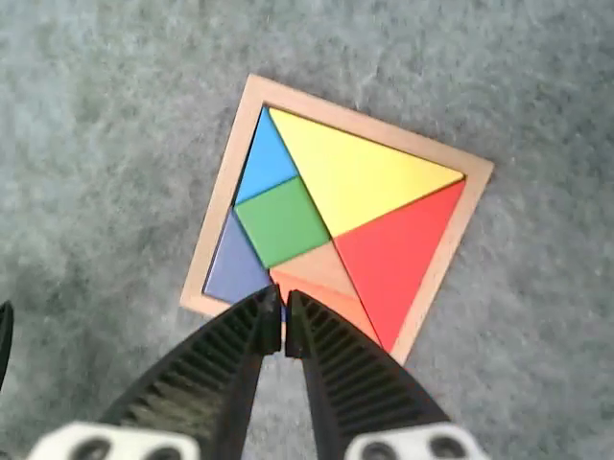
Spin the picture half a turn in its own plane. Which side of the green square is the red triangle @ 387,253 on then, right or left?
Answer:
left
If you're looking at the blue triangle @ 270,167 in the image and want to look at the red triangle @ 387,253 next, which way do you shift your gaze, left or right?
Answer:
right
